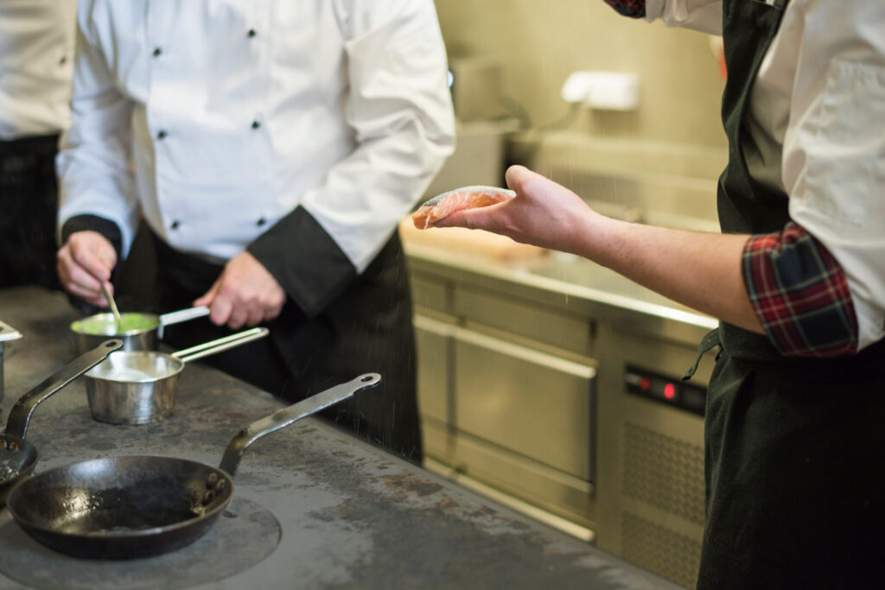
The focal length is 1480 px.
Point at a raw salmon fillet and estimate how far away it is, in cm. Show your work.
Location: (457, 204)
Opposite edges: (411, 217), (512, 191)
Span in the image = √((512 − 411)² + (217 − 191)²) = 104 px
Physical span ≈ 11.4 cm
Distance from the camera = focal length × physical span / span in the image = 1480 × 11.4 / 104 = 162.2 cm
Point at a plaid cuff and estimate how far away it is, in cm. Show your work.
Location: (799, 295)
Opposite edges: (762, 234), (838, 355)
Span in the image = √((838 − 762)² + (355 − 234)²) = 143 px
Physical span ≈ 14.1 cm
Distance from the camera = focal length × physical span / span in the image = 1480 × 14.1 / 143 = 145.9 cm
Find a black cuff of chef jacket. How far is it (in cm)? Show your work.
Location: (304, 261)
Opposite edges: (273, 225), (336, 296)
Span in the image = √((336 − 273)² + (296 − 225)²) = 95 px
Physical span ≈ 13.7 cm
Distance from the camera = focal length × physical span / span in the image = 1480 × 13.7 / 95 = 213.4 cm
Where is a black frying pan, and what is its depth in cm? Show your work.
Location: (144, 492)
Opposite edges: (33, 536), (380, 378)
Span in the image = √((380 − 33)² + (536 − 378)²) = 381 px
Physical span ≈ 38.4 cm
Distance from the camera = focal length × physical span / span in the image = 1480 × 38.4 / 381 = 149.2 cm
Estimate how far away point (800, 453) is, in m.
1.628
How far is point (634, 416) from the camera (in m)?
2.512
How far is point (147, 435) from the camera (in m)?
1.683
